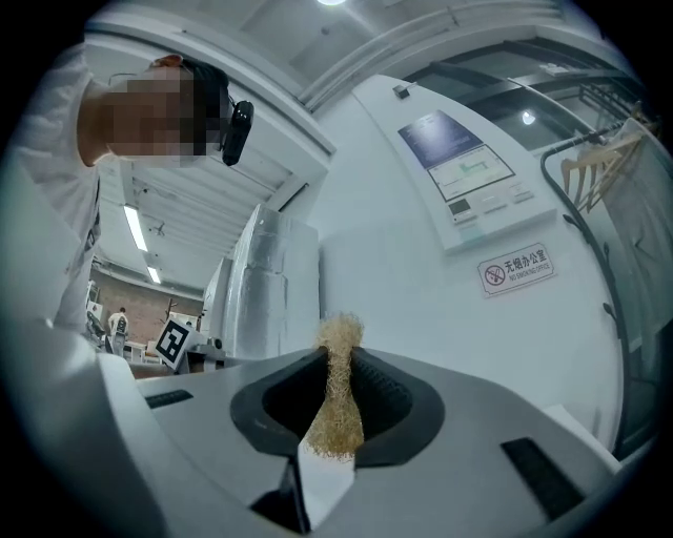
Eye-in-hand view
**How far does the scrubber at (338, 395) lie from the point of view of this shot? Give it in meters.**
That's 0.095 meters.

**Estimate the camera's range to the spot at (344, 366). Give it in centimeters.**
Maybe 9.6 centimeters.

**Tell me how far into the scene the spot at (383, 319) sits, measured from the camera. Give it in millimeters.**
I'd say 582 millimeters.

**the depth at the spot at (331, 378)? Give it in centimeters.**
9.6 centimeters.

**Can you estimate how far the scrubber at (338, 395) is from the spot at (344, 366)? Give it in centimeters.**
About 2.5 centimeters, straight-line.

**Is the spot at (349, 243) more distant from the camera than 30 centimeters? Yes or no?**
Yes

